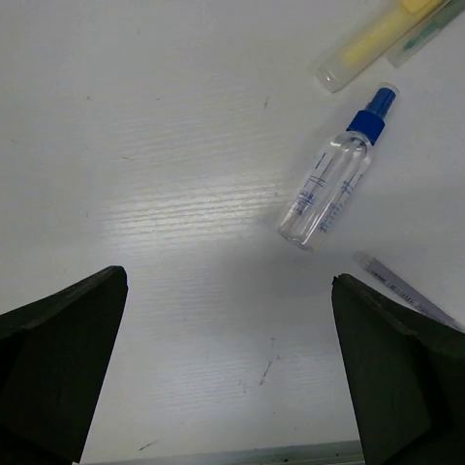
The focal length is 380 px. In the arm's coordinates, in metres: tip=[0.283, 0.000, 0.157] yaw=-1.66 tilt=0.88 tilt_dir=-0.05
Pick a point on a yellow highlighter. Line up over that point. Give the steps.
Yellow highlighter: at (361, 50)
Going straight down, the gripper lands at: (246, 257)
Error right in the image ≈ 0.085 m
Error up in the image ≈ 0.152 m
Image right, in the arm's axes = (cos(yaw), sin(yaw)) = (cos(-1.66), sin(-1.66)) = (-0.089, -0.996)
Image up, in the arm's axes = (-sin(yaw), cos(yaw)) = (0.996, -0.089)
Move = error right × image right + error up × image up = 0.085 × (-0.089, -0.996) + 0.152 × (0.996, -0.089) = (0.144, -0.098) m
Goal = tip + move = (0.283, 0.000) + (0.144, -0.098) = (0.427, -0.098) m
Length of the move = √(0.144² + (-0.098)²) = 0.174 m
Lined up already (within 0.02 m)? 0.174 ≥ 0.02, so no
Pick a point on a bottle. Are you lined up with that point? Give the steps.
Bottle: at (342, 165)
Going straight down, the gripper lands at: (246, 257)
Error right in the image ≈ 0.070 m
Error up in the image ≈ 0.068 m
Image right, in the arm's axes = (cos(yaw), sin(yaw)) = (cos(-1.66), sin(-1.66)) = (-0.089, -0.996)
Image up, in the arm's axes = (-sin(yaw), cos(yaw)) = (0.996, -0.089)
Move = error right × image right + error up × image up = 0.070 × (-0.089, -0.996) + 0.068 × (0.996, -0.089) = (0.061, -0.076) m
Goal = tip + move = (0.283, 0.000) + (0.061, -0.076) = (0.344, -0.076) m
Length of the move = √(0.061² + (-0.076)²) = 0.097 m
Lined up (within 0.02 m)? 0.097 ≥ 0.02, so no
